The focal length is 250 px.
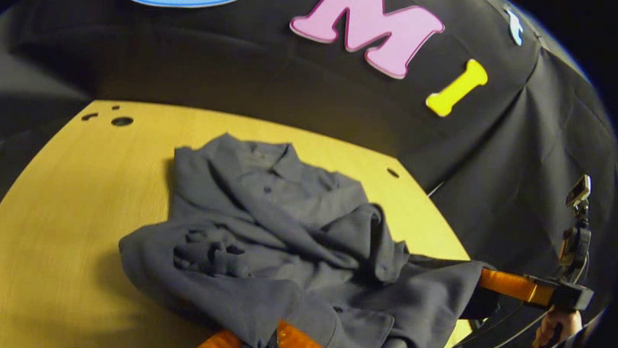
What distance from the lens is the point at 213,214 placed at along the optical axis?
0.916 feet

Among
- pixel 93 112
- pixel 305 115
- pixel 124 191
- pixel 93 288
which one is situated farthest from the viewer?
pixel 305 115

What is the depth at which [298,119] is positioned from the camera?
735mm

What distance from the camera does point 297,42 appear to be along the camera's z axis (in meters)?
0.51

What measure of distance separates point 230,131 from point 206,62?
0.21 m

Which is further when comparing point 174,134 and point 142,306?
point 174,134

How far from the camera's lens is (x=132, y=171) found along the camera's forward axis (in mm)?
337

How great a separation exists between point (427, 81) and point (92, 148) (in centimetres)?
87.2

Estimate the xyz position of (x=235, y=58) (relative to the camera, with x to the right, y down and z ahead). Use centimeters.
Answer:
(-15.2, -32.1, 51.4)

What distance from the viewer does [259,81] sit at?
1.943ft

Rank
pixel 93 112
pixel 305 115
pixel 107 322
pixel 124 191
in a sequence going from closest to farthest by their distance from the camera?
pixel 107 322 → pixel 124 191 → pixel 93 112 → pixel 305 115

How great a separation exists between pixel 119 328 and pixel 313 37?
67.6 cm

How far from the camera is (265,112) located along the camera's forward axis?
2.250 ft

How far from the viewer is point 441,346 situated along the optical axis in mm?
161

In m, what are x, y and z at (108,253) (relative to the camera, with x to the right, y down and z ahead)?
(-0.235, 0.095, 0.208)

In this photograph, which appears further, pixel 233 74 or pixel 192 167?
pixel 233 74

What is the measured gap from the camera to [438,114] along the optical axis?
0.79 meters

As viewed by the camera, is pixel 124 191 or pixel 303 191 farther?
pixel 303 191

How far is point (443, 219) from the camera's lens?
789 millimetres

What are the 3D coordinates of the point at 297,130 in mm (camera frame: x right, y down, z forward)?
(-32, -153, 761)

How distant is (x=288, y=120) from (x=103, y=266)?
635mm

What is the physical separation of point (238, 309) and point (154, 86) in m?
0.64

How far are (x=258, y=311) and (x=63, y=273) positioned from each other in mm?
253
